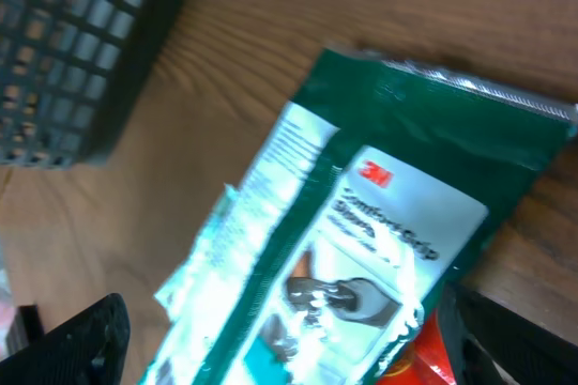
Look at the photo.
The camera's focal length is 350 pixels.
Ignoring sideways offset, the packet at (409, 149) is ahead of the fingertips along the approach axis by 0.075 meters.
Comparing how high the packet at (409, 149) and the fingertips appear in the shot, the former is higher.
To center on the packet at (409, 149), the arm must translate right.
